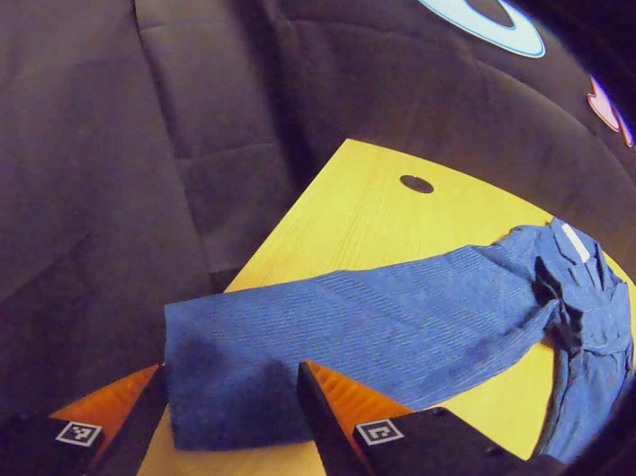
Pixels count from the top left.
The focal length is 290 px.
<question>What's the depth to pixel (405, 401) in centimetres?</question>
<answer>15.5 cm</answer>
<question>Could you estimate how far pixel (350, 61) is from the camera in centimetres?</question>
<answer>37.3 cm</answer>
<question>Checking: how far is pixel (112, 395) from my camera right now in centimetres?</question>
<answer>7.6 cm</answer>
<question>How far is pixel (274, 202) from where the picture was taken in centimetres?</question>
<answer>61.2 cm</answer>
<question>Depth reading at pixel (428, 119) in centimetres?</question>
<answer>41.4 cm</answer>
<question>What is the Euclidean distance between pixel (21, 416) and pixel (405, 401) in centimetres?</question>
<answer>20.2 cm</answer>
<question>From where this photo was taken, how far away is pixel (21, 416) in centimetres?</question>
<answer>3.6 cm</answer>
